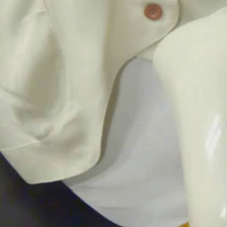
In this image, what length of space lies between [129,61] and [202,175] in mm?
130

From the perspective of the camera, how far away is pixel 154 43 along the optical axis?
18.0 cm

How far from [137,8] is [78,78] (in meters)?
0.083

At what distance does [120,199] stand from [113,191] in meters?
0.018

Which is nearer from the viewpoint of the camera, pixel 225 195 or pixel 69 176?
pixel 225 195

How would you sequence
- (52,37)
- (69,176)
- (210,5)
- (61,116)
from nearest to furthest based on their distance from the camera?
1. (210,5)
2. (52,37)
3. (61,116)
4. (69,176)

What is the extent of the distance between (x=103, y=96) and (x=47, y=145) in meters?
0.109

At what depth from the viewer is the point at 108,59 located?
190 mm

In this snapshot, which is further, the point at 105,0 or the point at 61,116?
the point at 61,116

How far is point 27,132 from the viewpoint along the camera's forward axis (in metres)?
0.265

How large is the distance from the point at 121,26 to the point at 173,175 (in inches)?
7.73

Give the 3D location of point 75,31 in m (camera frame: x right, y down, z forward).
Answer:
(-0.038, -0.074, 0.184)

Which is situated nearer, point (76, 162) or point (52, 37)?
point (52, 37)

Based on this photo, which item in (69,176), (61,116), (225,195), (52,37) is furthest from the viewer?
(69,176)

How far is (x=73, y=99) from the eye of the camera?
22.6cm

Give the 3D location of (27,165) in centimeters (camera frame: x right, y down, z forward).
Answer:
(-12.0, 7.0, 29.0)

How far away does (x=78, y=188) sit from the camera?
30.7 cm

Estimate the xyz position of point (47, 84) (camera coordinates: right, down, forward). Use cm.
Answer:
(-6.6, -3.1, 21.9)

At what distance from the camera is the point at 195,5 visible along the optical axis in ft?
0.509

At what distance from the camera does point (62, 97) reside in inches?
8.93

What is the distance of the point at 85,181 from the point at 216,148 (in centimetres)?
23.2

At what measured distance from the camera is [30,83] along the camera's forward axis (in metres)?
0.221

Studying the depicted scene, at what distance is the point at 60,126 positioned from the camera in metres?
0.250
